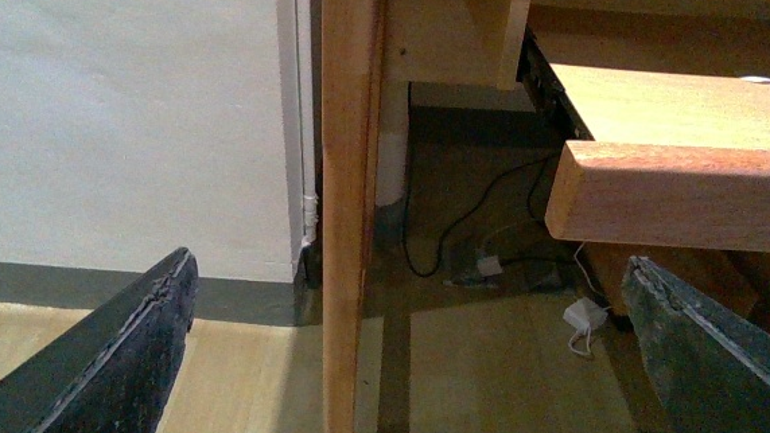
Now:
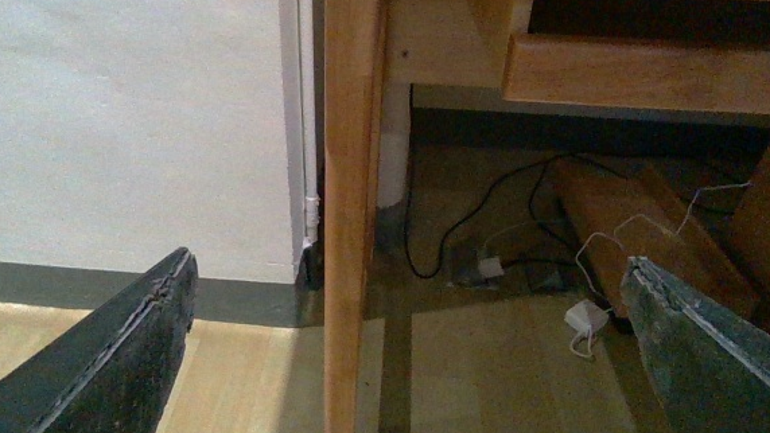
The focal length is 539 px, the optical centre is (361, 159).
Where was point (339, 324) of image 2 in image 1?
[338, 323]
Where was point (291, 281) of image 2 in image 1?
[289, 280]
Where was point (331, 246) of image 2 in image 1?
[329, 245]
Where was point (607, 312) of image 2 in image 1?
[606, 310]
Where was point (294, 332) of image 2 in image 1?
[292, 331]
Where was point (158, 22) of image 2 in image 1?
[155, 21]
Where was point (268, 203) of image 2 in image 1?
[266, 202]
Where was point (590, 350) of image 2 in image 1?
[588, 348]
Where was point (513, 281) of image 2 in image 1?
[511, 280]
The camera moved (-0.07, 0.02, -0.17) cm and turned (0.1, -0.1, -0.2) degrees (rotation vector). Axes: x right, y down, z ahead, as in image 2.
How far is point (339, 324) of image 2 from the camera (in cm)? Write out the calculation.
Same point in image 1: (338, 323)
Lens distortion: small
Without the rotation = (338, 323) rotated by (-0.1, 0.1, 0.2) degrees = (338, 324)
Parallax in x = 338 - 339 = -1 px, too small to triangulate
Estimated depth: about 57.5 cm
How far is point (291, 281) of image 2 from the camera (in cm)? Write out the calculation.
Same point in image 1: (289, 280)
Lens distortion: small
Without the rotation = (289, 280) rotated by (-0.1, 0.1, 0.2) degrees = (290, 281)
Parallax in x = 290 - 291 = -1 px, too small to triangulate
Estimated depth: about 97.6 cm
